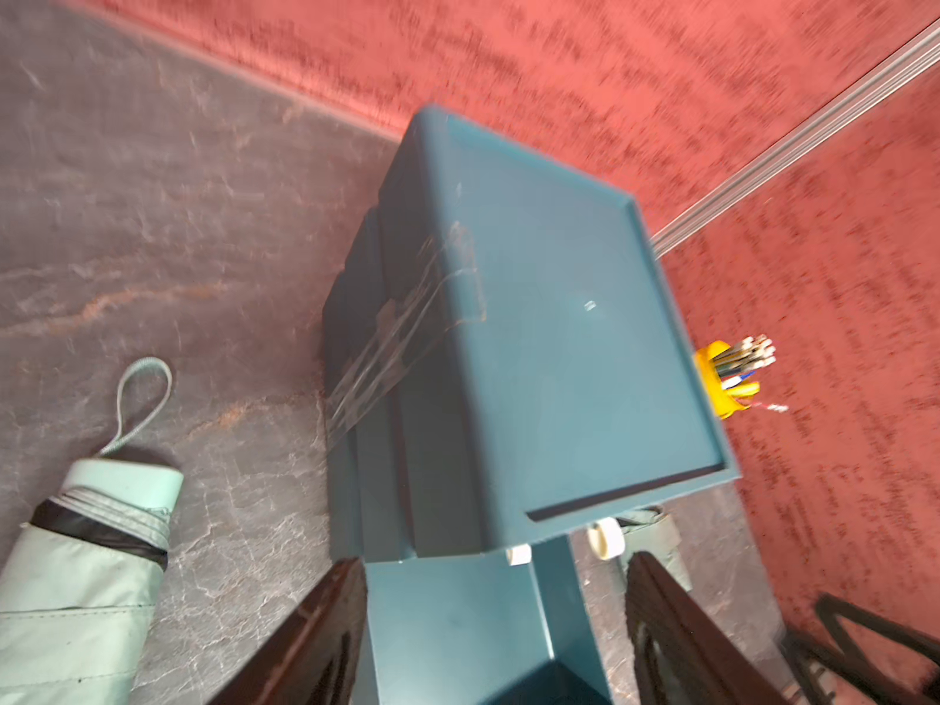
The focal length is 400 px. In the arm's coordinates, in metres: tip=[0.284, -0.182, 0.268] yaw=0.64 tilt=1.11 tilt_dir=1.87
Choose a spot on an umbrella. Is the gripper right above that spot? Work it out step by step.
Umbrella: at (58, 635)
Spot straight below the gripper: (289, 591)
Gap right in the image ≈ -0.107 m
Gap up in the image ≈ -0.019 m
Image right, in the arm's axes = (cos(yaw), sin(yaw)) = (cos(0.64), sin(0.64)) = (0.802, 0.597)
Image up, in the arm's axes = (-sin(yaw), cos(yaw)) = (-0.597, 0.802)
Move = gap right × image right + gap up × image up = -0.107 × (0.802, 0.597) + (-0.019) × (-0.597, 0.802) = (-0.074, -0.079) m
Target = tip + move = (0.284, -0.182) + (-0.074, -0.079) = (0.210, -0.261) m
Length of the move = √((-0.074)² + (-0.079)²) = 0.108 m
Lined up (within 0.02 m)? 0.108 ≥ 0.02, so no
